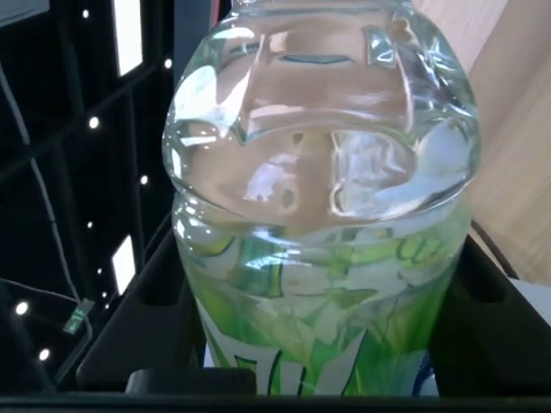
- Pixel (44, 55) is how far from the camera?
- ~2.61 meters
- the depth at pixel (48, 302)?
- ~3.40 meters
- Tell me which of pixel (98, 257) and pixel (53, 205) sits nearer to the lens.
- Pixel (53, 205)
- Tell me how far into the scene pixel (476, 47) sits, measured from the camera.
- ~0.39 meters
